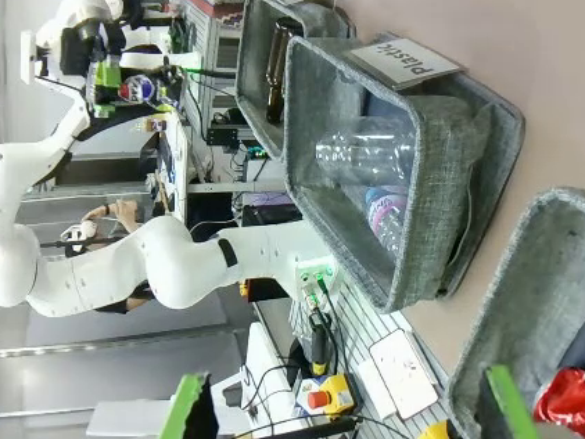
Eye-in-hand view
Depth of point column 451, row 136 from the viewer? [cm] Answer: The depth is 38 cm.
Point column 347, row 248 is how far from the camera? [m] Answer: Estimated at 0.56 m.
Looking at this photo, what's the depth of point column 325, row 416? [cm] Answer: Roughly 101 cm.
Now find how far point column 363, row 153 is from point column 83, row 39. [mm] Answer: Around 426 mm, point to point.
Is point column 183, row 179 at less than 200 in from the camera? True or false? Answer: True
